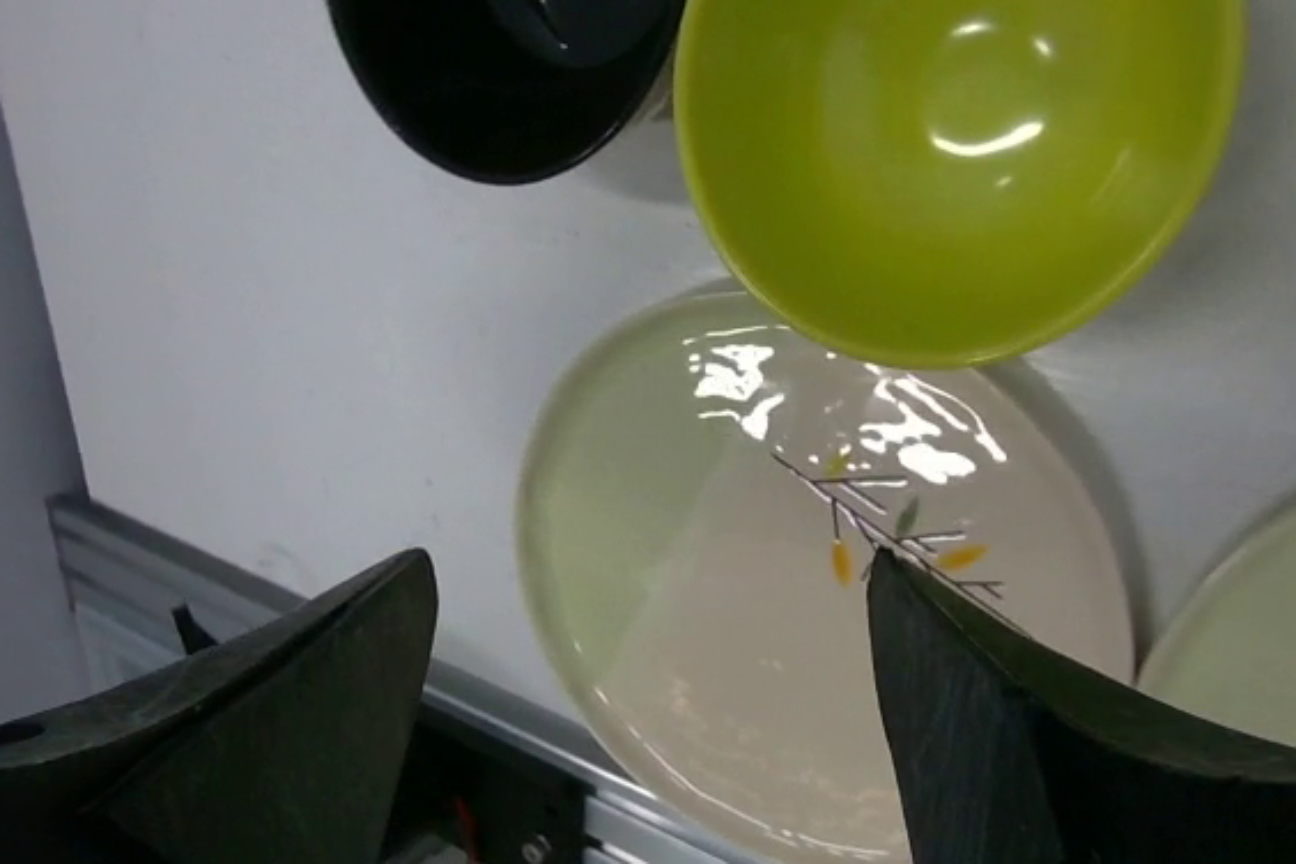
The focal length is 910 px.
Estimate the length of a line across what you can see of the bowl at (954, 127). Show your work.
Actual size ~ 10.9 cm
Edge pixels: (681, 143), (1223, 143)
Size in the image = 1223 - 681 = 542 px
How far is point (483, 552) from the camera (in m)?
0.37
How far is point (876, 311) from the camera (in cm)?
21.3
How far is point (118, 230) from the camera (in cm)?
42.9
